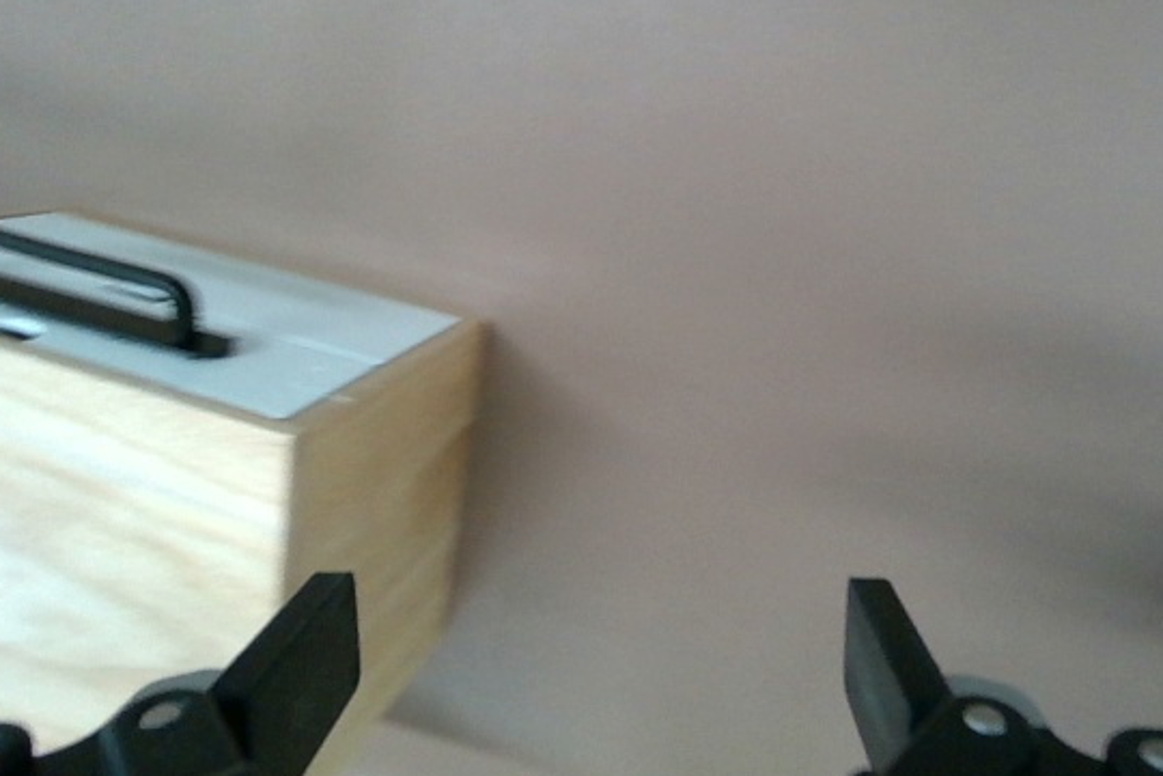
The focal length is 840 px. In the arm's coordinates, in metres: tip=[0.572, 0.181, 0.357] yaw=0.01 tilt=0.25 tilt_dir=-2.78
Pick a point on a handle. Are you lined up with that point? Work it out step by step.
Handle: at (177, 333)
Going straight down, the gripper lands at: (776, 275)
Gap right in the picture ≈ -0.280 m
Gap up in the picture ≈ -0.007 m
Picture right, in the arm's axes = (cos(yaw), sin(yaw)) = (cos(0.01), sin(0.01)) = (1.000, 0.010)
Picture up, in the arm's axes = (-sin(yaw), cos(yaw)) = (-0.010, 1.000)
Move = gap right × picture right + gap up × picture up = -0.280 × (1.000, 0.010) + (-0.007) × (-0.010, 1.000) = (-0.280, -0.010) m
Target = tip + move = (0.572, 0.181) + (-0.280, -0.010) = (0.292, 0.171) m
Distance to move = √((-0.280)² + (-0.010)²) = 0.280 m
Lined up (within 0.02 m)? 0.280 ≥ 0.02, so no
